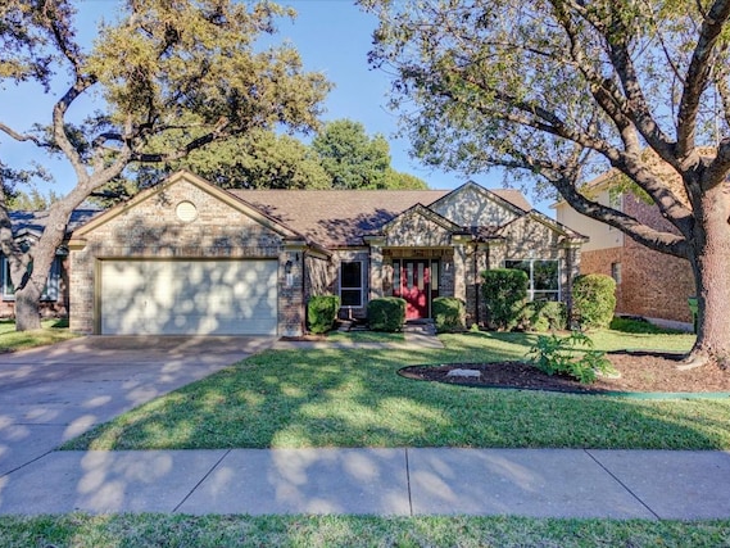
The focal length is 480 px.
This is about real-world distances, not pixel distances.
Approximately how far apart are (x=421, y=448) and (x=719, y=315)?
6219 mm

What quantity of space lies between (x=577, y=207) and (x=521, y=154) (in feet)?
4.98

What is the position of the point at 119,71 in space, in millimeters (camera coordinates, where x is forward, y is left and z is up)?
(11909, 6135, 5071)

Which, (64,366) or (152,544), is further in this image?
(64,366)

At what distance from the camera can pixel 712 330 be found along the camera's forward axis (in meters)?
7.87

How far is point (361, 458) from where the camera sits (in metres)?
4.33

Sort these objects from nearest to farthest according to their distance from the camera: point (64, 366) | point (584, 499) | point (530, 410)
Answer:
1. point (584, 499)
2. point (530, 410)
3. point (64, 366)

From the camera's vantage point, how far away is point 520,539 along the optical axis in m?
2.98

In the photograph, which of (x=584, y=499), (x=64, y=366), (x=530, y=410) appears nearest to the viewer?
(x=584, y=499)

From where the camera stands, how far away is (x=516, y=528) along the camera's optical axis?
3.12m

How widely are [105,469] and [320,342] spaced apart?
28.5ft

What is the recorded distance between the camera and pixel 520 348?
11.6 metres

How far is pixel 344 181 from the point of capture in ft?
129

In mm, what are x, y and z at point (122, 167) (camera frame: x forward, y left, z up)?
(14744, 7515, 3297)

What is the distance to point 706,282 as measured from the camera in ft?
26.1

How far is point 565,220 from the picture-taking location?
81.5 ft

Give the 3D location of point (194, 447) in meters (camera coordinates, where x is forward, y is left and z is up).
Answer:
(4.64, 1.66, -1.69)

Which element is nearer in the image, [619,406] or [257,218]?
[619,406]

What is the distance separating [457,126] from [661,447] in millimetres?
7522

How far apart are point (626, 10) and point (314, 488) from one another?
23.9ft

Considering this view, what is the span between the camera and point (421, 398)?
6.34 m

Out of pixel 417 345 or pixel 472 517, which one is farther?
pixel 417 345

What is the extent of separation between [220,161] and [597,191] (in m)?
21.6
